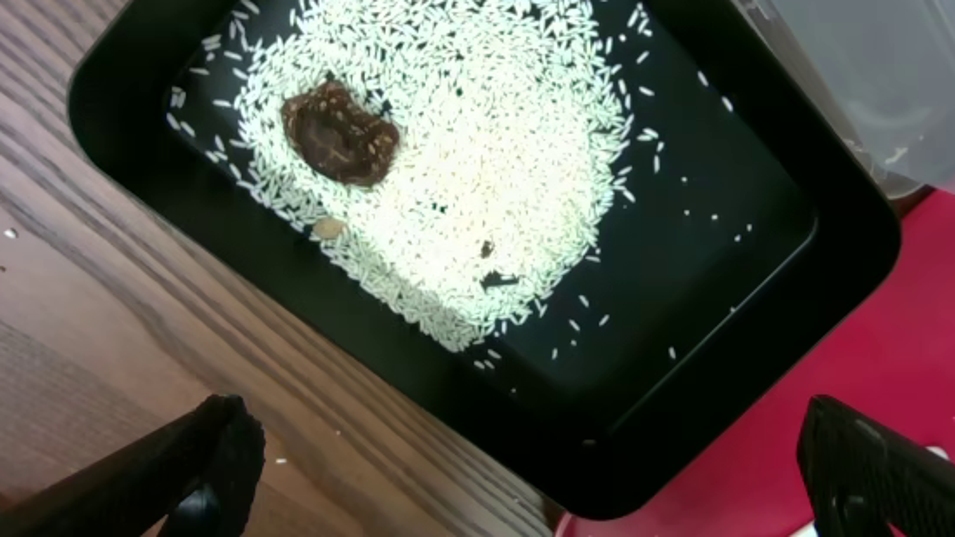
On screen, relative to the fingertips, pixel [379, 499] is lower.
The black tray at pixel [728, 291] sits 19.9 centimeters from the gripper's fingertips.
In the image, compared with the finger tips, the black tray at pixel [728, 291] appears higher.
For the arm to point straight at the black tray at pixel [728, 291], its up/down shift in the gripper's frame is 7.4 centimeters down.
